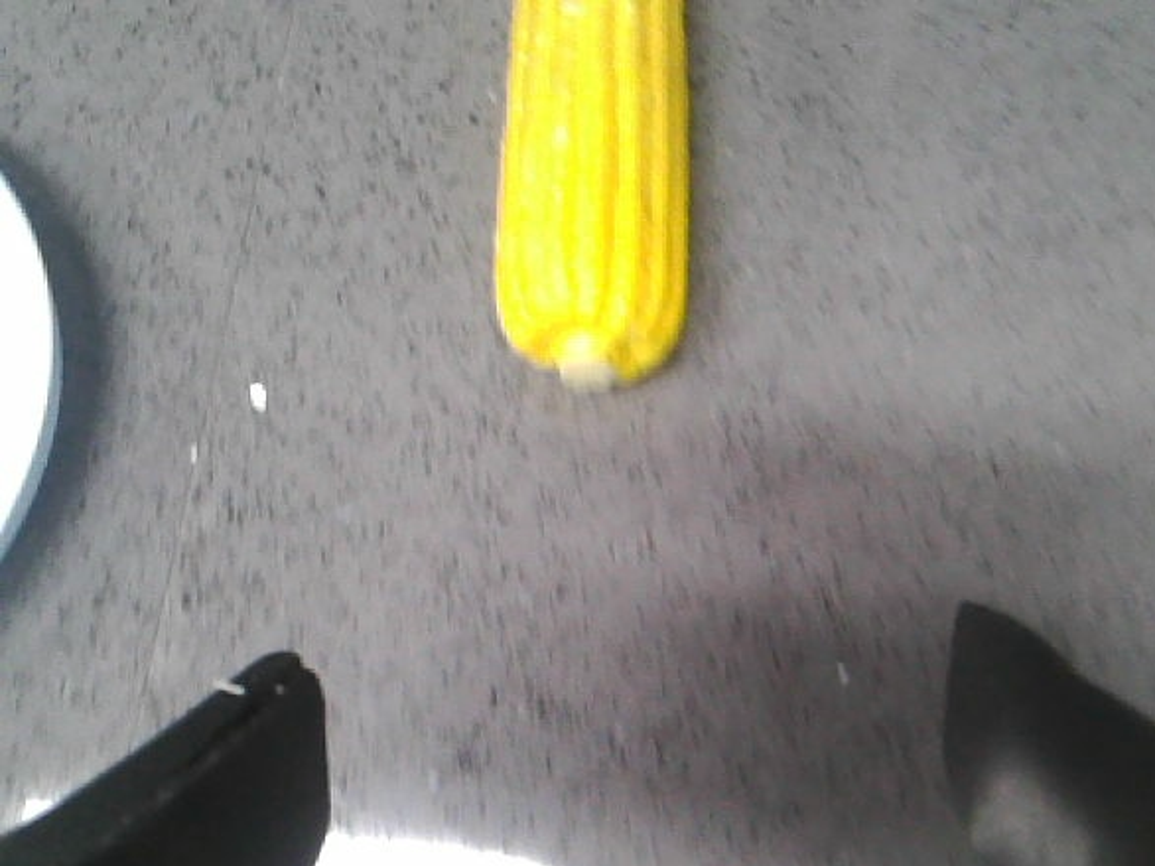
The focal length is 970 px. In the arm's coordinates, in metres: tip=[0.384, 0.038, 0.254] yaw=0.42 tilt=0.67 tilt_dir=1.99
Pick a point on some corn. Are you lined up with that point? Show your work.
Corn: pixel (594, 172)
Going straight down, the gripper lands at: (646, 742)
Offset right in the picture ≈ -0.009 m
Offset up in the picture ≈ 0.133 m
Picture right, in the arm's axes = (cos(yaw), sin(yaw)) = (cos(0.42), sin(0.42)) = (0.913, 0.408)
Picture up, in the arm's axes = (-sin(yaw), cos(yaw)) = (-0.408, 0.913)
Move = offset right × picture right + offset up × picture up = -0.009 × (0.913, 0.408) + 0.133 × (-0.408, 0.913) = (-0.062, 0.118) m
Target = tip + move = (0.384, 0.038) + (-0.062, 0.118) = (0.322, 0.156) m
Length of the move = √((-0.062)² + 0.118²) = 0.133 m
Lined up (within 0.02 m)? 0.133 ≥ 0.02, so no
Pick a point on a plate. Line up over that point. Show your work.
Plate: pixel (36, 375)
Going straight down, the gripper lands at: (646, 742)
Offset right in the picture ≈ -0.154 m
Offset up in the picture ≈ 0.093 m
Picture right, in the arm's axes = (cos(yaw), sin(yaw)) = (cos(0.42), sin(0.42)) = (0.913, 0.408)
Picture up, in the arm's axes = (-sin(yaw), cos(yaw)) = (-0.408, 0.913)
Move = offset right × picture right + offset up × picture up = -0.154 × (0.913, 0.408) + 0.093 × (-0.408, 0.913) = (-0.179, 0.022) m
Target = tip + move = (0.384, 0.038) + (-0.179, 0.022) = (0.205, 0.060) m
Length of the move = √((-0.179)² + 0.022²) = 0.180 m
Lined up already (within 0.02 m)? 0.180 ≥ 0.02, so no
